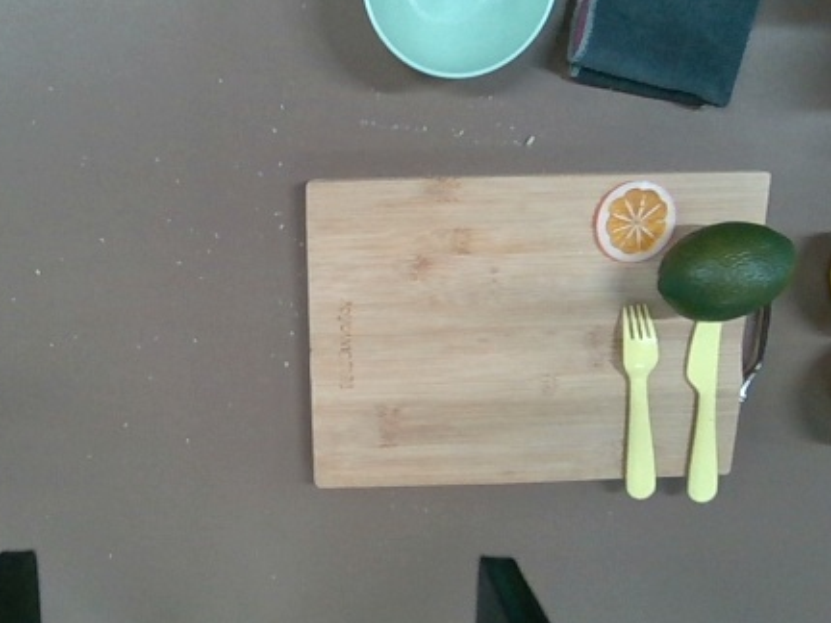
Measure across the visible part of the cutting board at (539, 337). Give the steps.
Actual size: about 23.4 cm
Edges: (536, 177), (543, 479)
Apparent size = sqrt((543 - 536)^2 + (479 - 177)^2) = 302 px
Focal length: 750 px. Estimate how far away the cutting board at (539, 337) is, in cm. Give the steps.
Depth = focal length * actual size / apparent size = 750 * 23.4 / 302 = 58.1 cm
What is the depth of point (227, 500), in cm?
60.1
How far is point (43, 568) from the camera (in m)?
0.617
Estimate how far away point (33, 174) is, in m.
0.533
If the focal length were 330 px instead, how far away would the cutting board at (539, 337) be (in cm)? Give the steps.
Depth = focal length * actual size / apparent size = 330 * 23.4 / 302 = 25.6 cm
